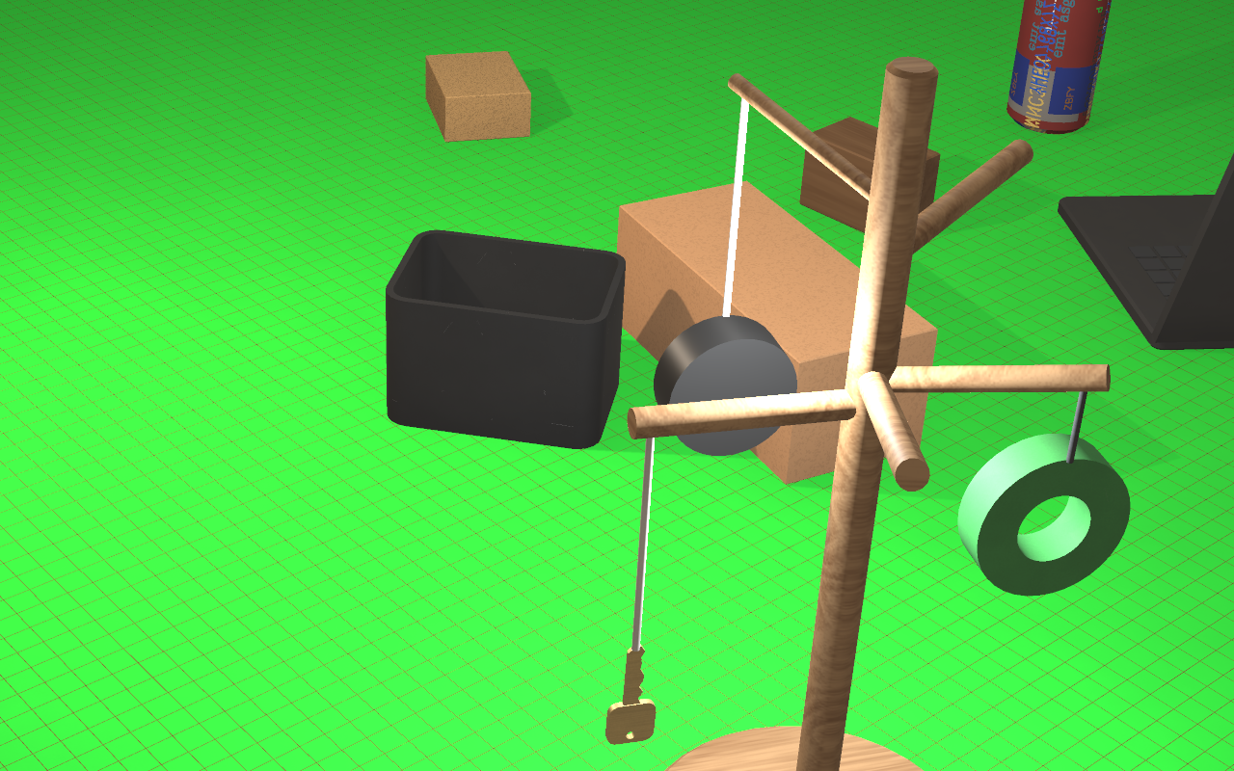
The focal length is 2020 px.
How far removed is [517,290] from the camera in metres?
1.285

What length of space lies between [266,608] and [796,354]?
0.335m

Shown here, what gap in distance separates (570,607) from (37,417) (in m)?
0.368

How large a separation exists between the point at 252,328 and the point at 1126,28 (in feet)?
3.122

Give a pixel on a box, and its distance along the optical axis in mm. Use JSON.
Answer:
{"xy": [477, 96], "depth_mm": 1583}

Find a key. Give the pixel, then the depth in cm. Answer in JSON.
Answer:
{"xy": [631, 707], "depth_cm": 86.2}

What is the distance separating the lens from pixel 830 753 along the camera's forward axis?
0.899 m

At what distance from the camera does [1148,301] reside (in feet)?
4.606

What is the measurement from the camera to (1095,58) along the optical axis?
1.640m

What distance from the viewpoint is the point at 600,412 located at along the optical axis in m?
1.226

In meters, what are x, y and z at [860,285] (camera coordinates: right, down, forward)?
(0.094, -0.039, 0.782)

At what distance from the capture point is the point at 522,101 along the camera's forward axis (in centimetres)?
159.5

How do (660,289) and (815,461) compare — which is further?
(660,289)

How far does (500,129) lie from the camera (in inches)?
63.12

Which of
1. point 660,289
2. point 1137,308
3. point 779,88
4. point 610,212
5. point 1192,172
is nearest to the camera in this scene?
point 660,289

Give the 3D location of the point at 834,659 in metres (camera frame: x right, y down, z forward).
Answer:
(0.094, 0.118, 0.870)

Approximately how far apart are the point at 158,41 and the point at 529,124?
36.4 cm

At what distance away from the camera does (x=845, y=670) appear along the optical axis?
875 millimetres

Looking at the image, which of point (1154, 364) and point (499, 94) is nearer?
point (1154, 364)
